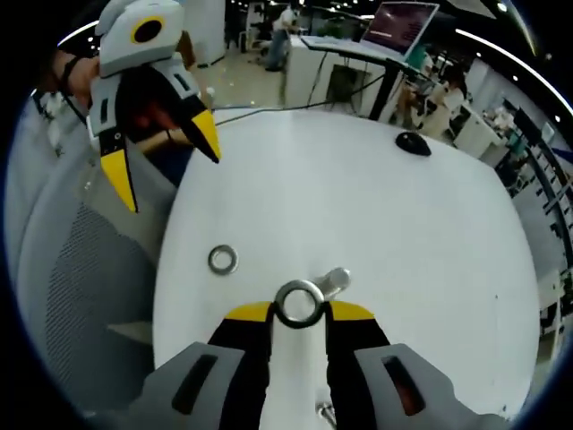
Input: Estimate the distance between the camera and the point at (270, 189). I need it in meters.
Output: Along the camera's viewing axis, the point at (270, 189) is 0.260 m out.
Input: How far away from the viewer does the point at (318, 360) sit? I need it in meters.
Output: From the lens, the point at (318, 360) is about 0.155 m away.
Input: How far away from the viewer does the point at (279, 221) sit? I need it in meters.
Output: The distance between the lens and the point at (279, 221) is 0.236 m.
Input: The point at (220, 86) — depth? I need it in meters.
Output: The point at (220, 86) is at a depth of 2.319 m.
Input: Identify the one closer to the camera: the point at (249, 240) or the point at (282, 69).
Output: From the camera's viewpoint, the closer of the point at (249, 240) and the point at (282, 69) is the point at (249, 240).
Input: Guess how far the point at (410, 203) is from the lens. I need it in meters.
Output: Relative to the camera, the point at (410, 203) sits at a depth of 0.279 m.
